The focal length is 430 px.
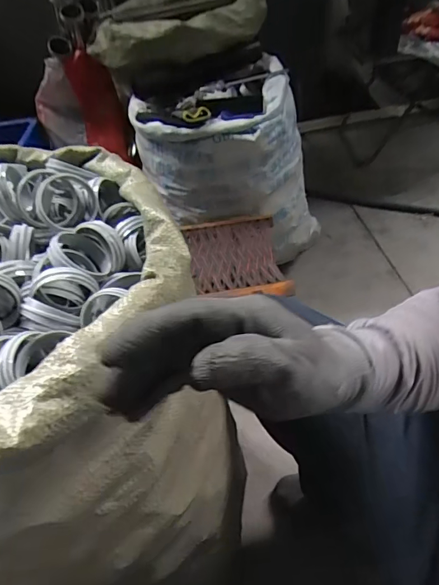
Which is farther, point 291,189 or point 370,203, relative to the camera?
point 370,203

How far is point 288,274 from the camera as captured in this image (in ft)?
4.009

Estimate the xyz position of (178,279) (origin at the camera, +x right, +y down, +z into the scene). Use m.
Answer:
(-0.036, -0.011, 0.373)

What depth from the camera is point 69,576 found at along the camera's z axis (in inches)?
15.03

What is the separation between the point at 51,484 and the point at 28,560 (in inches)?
3.18

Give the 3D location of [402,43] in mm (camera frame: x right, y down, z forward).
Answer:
(522, -713, 1230)

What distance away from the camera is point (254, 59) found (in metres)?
1.075

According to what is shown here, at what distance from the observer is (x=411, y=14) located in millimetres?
1202

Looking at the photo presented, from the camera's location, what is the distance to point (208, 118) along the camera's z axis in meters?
0.908

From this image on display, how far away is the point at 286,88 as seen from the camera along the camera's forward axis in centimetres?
95.8

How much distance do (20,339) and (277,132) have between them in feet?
2.564

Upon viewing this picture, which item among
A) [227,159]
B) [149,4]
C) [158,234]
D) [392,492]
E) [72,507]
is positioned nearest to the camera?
[72,507]

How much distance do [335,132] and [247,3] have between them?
76.7 cm

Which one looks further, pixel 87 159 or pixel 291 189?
pixel 291 189

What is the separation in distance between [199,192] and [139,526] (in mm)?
747

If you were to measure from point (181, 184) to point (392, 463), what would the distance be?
2.431 ft

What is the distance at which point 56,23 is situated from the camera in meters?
1.197

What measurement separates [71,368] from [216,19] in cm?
98.6

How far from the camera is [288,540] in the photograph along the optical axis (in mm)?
777

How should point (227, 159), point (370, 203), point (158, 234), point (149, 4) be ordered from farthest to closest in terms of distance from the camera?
point (370, 203) → point (149, 4) → point (227, 159) → point (158, 234)

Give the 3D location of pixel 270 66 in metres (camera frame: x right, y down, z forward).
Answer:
(0.122, -0.544, 1.033)

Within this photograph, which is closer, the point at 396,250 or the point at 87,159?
the point at 87,159

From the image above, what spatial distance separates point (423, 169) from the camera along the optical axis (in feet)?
4.879
